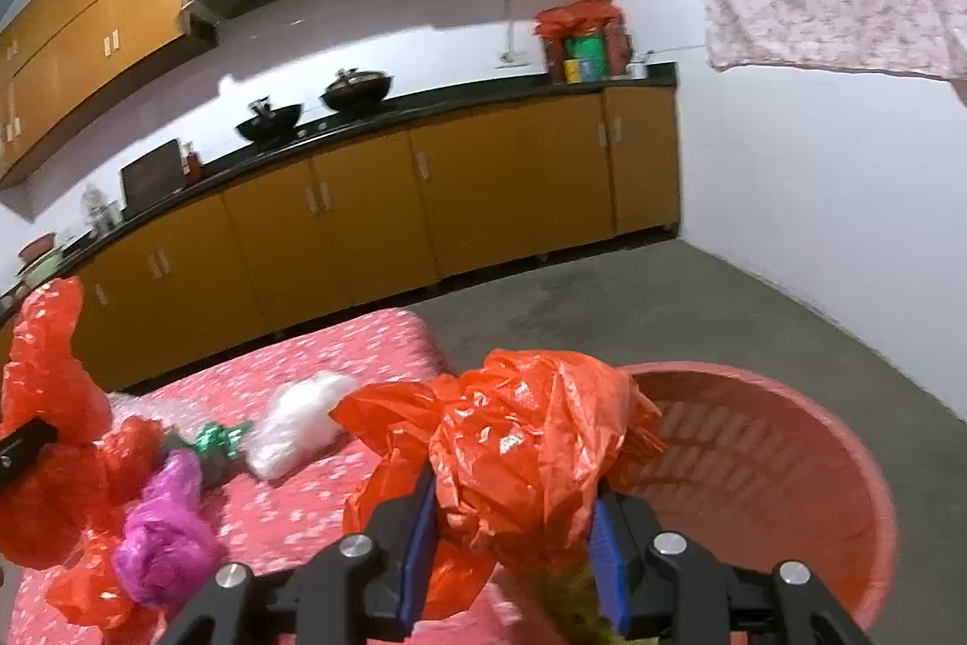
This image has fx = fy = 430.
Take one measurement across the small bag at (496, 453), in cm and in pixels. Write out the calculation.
Physical span ≈ 5.8 cm
Opposite edges: (473, 369), (530, 572)
Span in pixels = sqrt((530 - 473)^2 + (572 - 369)^2) = 211 px
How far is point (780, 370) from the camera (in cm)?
102.7
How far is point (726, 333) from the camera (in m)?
1.210
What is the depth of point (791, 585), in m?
0.059
